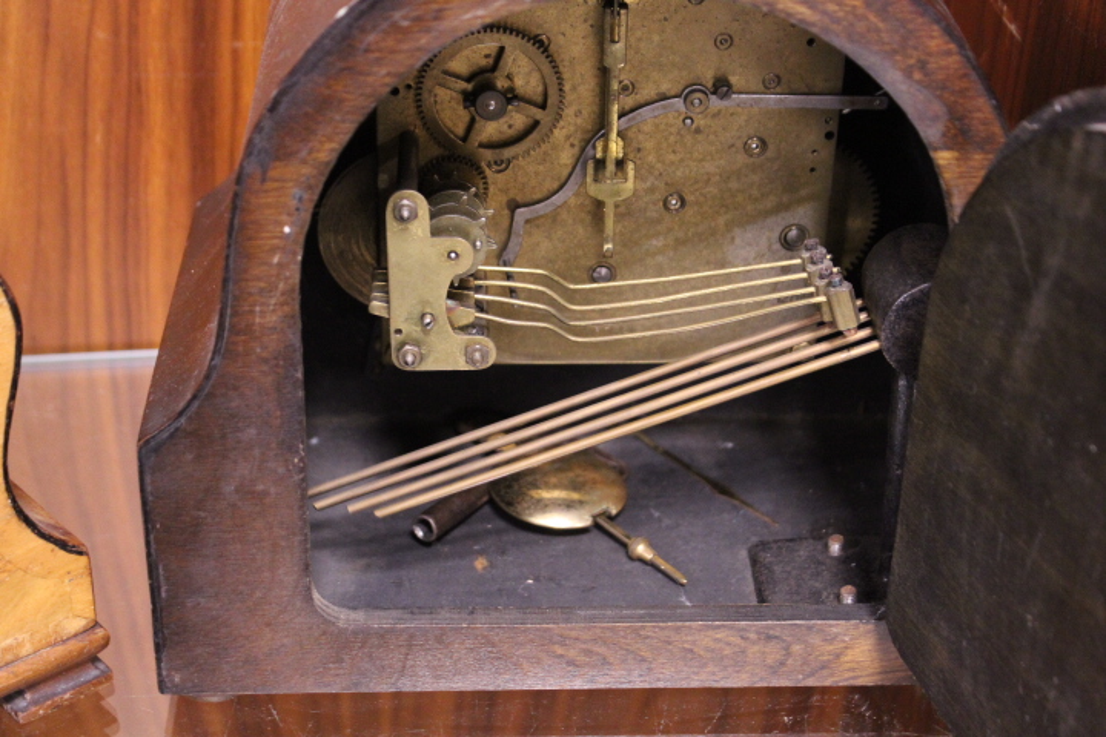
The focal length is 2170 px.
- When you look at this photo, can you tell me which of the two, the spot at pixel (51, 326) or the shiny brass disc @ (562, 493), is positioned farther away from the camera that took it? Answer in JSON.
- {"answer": "spot at pixel (51, 326)"}
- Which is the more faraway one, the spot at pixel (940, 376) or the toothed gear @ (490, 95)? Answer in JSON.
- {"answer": "toothed gear @ (490, 95)"}
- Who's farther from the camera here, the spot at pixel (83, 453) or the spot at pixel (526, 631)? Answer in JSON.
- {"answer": "spot at pixel (83, 453)"}
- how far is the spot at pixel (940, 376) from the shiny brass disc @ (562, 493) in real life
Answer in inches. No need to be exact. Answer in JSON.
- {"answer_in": 6}
